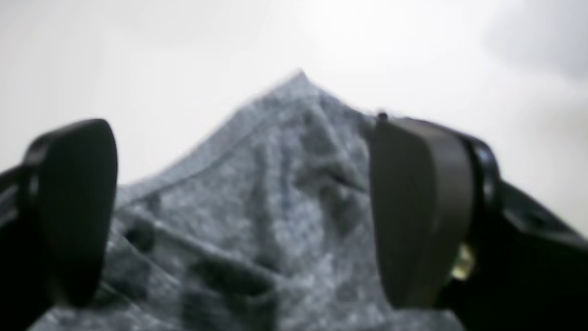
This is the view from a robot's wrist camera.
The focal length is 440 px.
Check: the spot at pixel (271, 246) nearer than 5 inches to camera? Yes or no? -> no
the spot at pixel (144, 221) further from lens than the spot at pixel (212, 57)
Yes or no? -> no
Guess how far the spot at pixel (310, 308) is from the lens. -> 7.4 inches, roughly.
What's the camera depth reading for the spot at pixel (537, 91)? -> Depth: 8.8 inches.
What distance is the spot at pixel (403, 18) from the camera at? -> It's 9.9 inches away.
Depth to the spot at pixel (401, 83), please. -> That's 9.3 inches.
